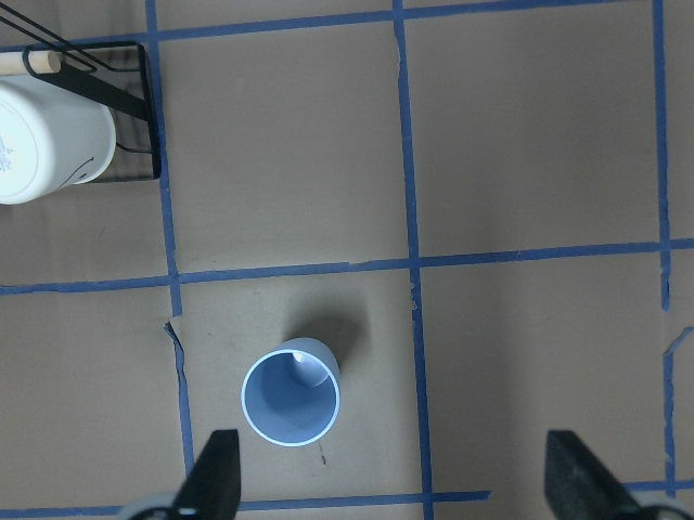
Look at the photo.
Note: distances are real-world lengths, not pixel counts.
range the spot at pixel <472, 86> to the spot at pixel <531, 248>	16.7 cm
the spot at pixel <517, 179> depth from viewpoint	48.5 cm
depth at the spot at pixel <317, 371>	50.3 cm
the spot at pixel <472, 86> depth estimate	48.2 cm
the spot at pixel <531, 248> z-depth	48.8 cm
sensor-to-spot at pixel <630, 405> distance	49.3 cm
